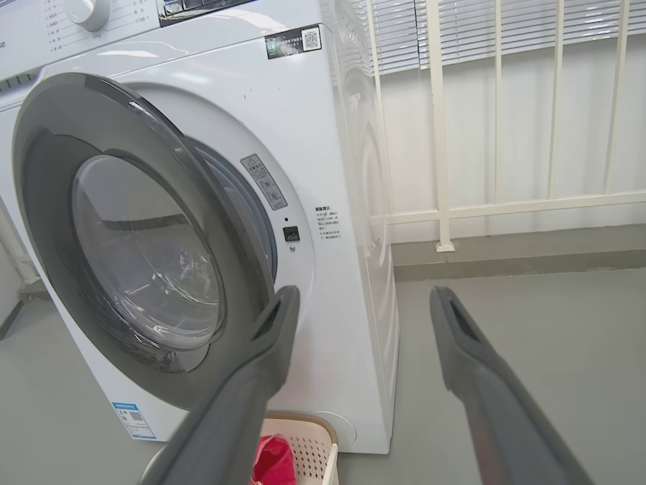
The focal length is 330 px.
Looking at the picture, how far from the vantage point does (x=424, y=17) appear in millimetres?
1056

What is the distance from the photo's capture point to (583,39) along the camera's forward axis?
3.189 ft

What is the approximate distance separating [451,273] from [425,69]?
732 millimetres

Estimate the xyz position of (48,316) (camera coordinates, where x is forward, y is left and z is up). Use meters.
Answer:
(1.527, 1.218, -0.331)

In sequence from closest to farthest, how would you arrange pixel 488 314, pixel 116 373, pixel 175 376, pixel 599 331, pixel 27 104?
pixel 27 104, pixel 175 376, pixel 116 373, pixel 599 331, pixel 488 314

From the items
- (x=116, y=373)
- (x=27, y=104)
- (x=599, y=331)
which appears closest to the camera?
(x=27, y=104)

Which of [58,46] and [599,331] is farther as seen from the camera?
[599,331]

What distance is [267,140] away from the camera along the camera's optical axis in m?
0.43

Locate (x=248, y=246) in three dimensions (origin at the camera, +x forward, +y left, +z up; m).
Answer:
(0.370, 0.082, -0.005)

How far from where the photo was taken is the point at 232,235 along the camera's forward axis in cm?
36.4

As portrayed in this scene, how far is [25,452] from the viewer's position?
799mm

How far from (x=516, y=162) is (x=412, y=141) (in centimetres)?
40.0

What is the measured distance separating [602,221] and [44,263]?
169.6 centimetres

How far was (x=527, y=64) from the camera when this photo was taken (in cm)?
105.0

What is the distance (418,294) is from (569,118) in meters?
0.83

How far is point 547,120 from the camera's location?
3.587 feet

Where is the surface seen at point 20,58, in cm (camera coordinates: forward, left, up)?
(49.3, 44.4, 26.9)

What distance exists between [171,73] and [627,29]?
4.398 ft

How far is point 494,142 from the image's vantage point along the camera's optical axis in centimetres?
115.8

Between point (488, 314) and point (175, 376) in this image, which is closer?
point (175, 376)

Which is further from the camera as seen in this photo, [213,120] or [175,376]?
[175,376]

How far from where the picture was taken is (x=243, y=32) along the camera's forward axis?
0.40m

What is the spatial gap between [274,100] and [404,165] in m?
0.91
